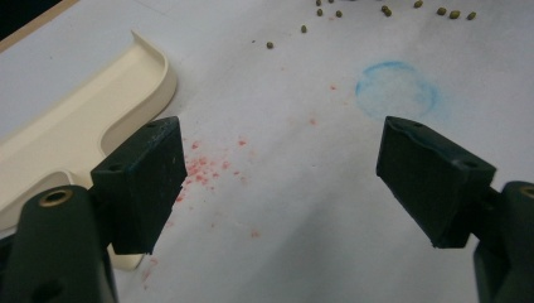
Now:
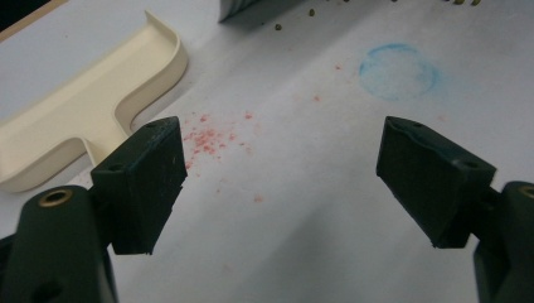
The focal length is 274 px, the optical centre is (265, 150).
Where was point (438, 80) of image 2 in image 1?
[438, 100]
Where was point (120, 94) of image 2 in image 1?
[107, 119]
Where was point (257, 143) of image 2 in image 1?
[252, 171]
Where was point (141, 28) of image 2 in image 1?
[128, 48]
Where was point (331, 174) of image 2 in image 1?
[331, 206]
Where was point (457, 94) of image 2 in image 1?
[459, 115]
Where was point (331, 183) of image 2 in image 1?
[332, 215]
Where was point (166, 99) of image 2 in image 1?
hidden
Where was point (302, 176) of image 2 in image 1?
[301, 207]
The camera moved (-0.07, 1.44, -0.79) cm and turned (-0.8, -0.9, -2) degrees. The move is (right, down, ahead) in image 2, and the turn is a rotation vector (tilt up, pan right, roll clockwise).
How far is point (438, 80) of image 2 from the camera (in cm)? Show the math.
Match in image 1: (438, 100)
Lens distortion: small
Corrected for the turn = (438, 100) rotated by (0.8, 0.9, 2) degrees = (446, 102)
Disparity in y = 102 − 80 = 22 px
Pixels from centre = 102 − 150 = -48 px
Depth = (focal length × move down − pixels from centre × move ahead) ÷ disparity = (274 × 1.44 − (-48) × (-0.79)) ÷ 22 = (394.56 − 37.92) ÷ 22 = 356.64 ÷ 22 = 16.2 cm
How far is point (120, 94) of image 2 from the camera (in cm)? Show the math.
Match in image 1: (107, 119)
Lens distortion: small
Corrected for the turn = (107, 119) rotated by (0.8, 0.9, 2) degrees = (114, 110)
Disparity in y = 110 − 94 = 16 px
Pixels from centre = 110 − 150 = -40 px
Depth = (focal length × move down − pixels from centre × move ahead) ÷ disparity = (274 × 1.44 − (-40) × (-0.79)) ÷ 16 = (394.56 − 31.6) ÷ 16 = 362.96 ÷ 16 = 22.7 cm
